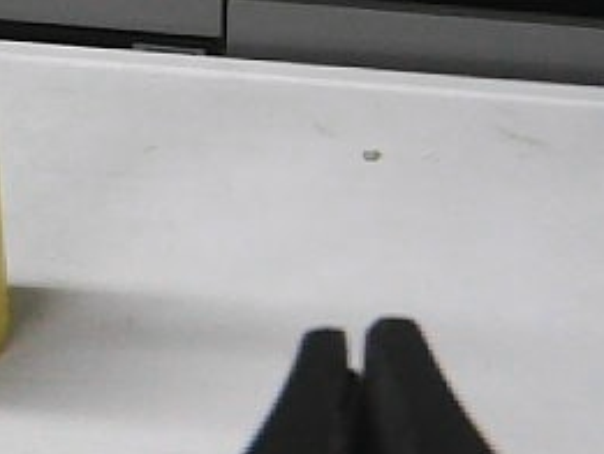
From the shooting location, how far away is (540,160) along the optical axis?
0.52 m

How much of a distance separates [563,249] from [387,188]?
80 millimetres

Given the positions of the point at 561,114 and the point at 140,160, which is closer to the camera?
the point at 140,160

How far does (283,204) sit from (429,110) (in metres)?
0.11

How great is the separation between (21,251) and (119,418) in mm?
102

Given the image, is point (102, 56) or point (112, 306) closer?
point (112, 306)

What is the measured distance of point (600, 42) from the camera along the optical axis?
1.897 ft

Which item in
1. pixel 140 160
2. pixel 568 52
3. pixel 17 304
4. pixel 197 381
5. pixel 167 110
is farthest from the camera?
pixel 568 52

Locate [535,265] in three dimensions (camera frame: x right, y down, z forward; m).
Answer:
(0.091, 0.015, 0.446)

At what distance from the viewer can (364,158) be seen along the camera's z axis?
20.15 inches

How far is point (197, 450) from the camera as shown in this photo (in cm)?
36.0

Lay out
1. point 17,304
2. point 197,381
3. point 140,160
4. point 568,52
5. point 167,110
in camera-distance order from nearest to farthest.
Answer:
point 197,381 → point 17,304 → point 140,160 → point 167,110 → point 568,52

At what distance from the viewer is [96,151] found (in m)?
0.51

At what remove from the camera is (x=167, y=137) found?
1.710ft

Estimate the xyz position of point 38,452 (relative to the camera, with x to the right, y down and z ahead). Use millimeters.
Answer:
(-78, 66, 356)

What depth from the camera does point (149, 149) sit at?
51.1 centimetres

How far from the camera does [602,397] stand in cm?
38.5

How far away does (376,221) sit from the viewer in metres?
0.47

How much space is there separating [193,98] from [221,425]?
22.5 centimetres

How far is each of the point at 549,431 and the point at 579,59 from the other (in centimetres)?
27.1

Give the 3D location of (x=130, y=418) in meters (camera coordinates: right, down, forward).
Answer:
(-0.053, 0.059, 0.370)

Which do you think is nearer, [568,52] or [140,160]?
[140,160]

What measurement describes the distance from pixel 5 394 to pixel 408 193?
0.19 meters
